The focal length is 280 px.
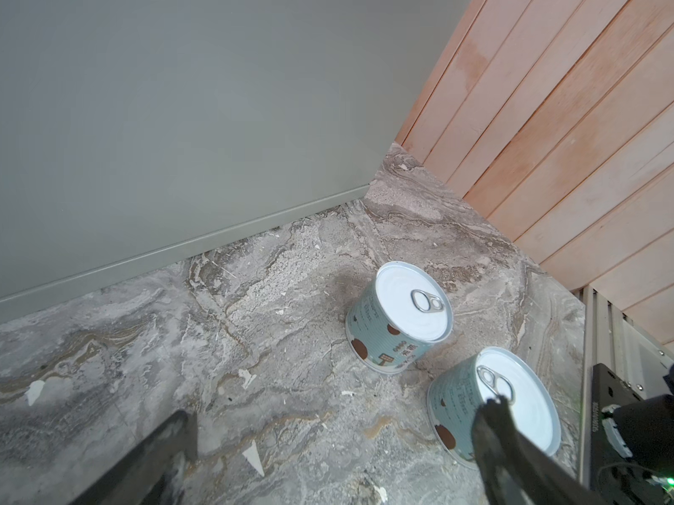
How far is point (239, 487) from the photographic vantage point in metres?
0.167

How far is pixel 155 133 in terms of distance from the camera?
0.519ft

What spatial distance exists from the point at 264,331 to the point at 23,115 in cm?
17.8

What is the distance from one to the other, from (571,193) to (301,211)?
0.518 m

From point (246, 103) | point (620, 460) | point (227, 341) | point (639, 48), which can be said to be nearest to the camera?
point (246, 103)

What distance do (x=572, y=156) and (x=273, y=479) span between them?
645mm

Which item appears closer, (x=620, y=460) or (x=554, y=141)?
(x=620, y=460)

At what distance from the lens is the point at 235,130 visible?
194 mm

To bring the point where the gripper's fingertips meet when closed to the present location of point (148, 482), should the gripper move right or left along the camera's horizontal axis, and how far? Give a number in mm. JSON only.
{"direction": "left", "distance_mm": 44}

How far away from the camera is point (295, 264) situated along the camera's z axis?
294 mm

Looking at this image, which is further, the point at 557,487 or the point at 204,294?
the point at 204,294

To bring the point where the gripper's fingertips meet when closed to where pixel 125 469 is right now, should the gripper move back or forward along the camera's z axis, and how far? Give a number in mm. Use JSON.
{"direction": "back", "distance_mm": 27}

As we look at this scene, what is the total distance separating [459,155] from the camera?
2.056 feet

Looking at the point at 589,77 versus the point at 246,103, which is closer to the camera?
the point at 246,103

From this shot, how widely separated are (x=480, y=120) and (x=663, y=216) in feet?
1.079

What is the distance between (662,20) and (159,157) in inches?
26.36

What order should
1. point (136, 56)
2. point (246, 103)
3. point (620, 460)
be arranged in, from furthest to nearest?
point (620, 460), point (246, 103), point (136, 56)

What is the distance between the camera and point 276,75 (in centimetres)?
18.6

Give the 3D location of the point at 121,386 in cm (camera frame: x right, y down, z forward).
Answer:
(-13.7, 8.0, 17.4)

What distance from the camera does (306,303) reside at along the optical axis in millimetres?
269

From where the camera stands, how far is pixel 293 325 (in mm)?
248

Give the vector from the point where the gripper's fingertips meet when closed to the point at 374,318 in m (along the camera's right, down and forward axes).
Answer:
(0.033, -0.004, 0.135)

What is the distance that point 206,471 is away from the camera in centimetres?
16.5

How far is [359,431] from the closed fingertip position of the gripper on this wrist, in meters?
0.145

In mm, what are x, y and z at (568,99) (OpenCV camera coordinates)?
(395, -245, 500)

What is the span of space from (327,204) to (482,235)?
0.304m

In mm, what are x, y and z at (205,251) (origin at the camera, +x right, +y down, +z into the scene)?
(-122, 0, 260)
